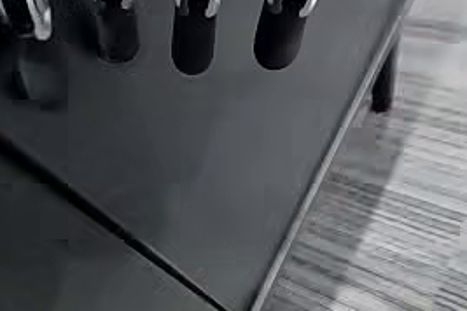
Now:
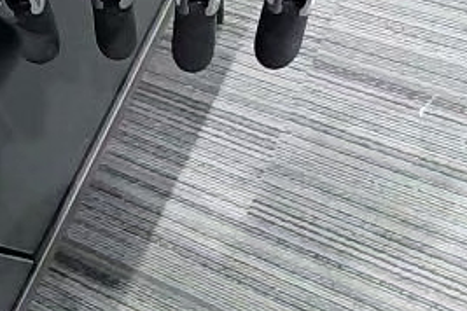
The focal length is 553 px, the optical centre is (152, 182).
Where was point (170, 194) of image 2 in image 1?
[343, 278]
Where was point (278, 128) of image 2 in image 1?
[463, 212]
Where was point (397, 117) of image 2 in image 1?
out of view
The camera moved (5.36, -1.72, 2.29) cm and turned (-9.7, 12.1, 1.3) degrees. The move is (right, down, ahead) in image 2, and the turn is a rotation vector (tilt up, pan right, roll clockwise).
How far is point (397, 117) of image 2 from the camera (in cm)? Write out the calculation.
Match in image 1: out of view, so can't triangulate
Depth by eye ≈ 57.7 cm
